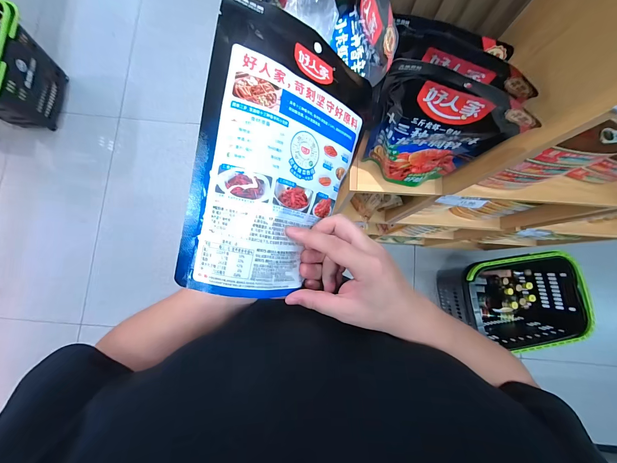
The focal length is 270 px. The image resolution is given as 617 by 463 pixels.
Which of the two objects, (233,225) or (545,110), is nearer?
(233,225)

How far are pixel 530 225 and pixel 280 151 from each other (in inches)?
37.37

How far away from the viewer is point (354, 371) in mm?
355

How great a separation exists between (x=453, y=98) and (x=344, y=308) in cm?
29.1

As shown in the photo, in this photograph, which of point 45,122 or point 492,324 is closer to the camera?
point 492,324

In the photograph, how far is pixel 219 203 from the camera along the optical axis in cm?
22.7

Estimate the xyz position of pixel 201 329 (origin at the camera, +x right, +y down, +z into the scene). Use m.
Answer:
(-0.121, 0.112, 0.305)

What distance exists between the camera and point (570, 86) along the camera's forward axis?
29.2 cm

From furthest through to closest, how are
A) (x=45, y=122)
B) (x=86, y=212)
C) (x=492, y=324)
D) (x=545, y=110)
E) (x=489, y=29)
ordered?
1. (x=86, y=212)
2. (x=45, y=122)
3. (x=492, y=324)
4. (x=489, y=29)
5. (x=545, y=110)

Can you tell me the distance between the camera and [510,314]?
1.378 metres

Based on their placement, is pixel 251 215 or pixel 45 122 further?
pixel 45 122

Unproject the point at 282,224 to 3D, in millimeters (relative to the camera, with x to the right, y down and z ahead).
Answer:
(-24, -7, 248)

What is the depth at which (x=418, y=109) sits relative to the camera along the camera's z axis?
362mm

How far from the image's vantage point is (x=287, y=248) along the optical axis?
0.255 meters

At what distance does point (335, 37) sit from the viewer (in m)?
0.449

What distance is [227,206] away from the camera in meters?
0.228

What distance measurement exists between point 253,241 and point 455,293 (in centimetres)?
135.0

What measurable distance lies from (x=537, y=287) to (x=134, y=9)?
306.7cm

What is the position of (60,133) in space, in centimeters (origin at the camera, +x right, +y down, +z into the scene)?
(-161.8, -63.7, 174.0)

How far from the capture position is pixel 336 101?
10.82 inches

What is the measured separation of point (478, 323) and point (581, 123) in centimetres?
104.0

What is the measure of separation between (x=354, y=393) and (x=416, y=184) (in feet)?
1.281

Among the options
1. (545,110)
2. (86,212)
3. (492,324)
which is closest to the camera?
(545,110)
